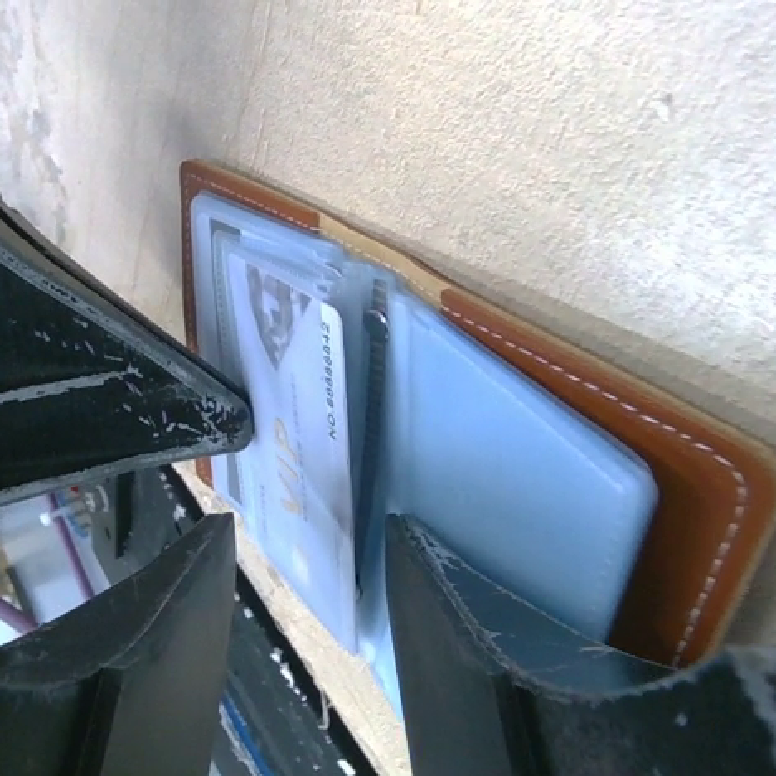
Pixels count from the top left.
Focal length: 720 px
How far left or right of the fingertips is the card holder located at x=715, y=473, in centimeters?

5.1 centimeters right.

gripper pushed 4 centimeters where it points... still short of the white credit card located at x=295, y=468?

No.

